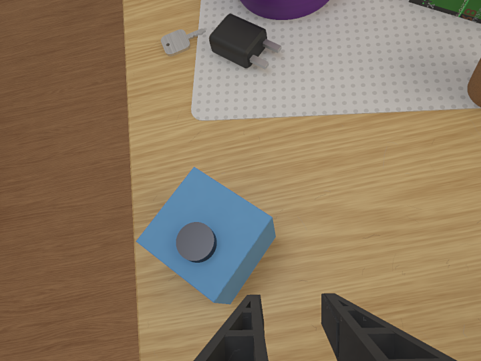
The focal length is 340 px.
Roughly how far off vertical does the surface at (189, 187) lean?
90°

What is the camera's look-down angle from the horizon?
68°

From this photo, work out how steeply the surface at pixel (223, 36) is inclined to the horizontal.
2°

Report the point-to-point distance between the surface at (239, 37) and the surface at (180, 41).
73 millimetres

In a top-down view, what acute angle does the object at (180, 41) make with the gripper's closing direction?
21°

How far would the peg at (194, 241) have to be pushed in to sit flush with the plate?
9 millimetres

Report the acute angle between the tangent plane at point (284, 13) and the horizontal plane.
72°

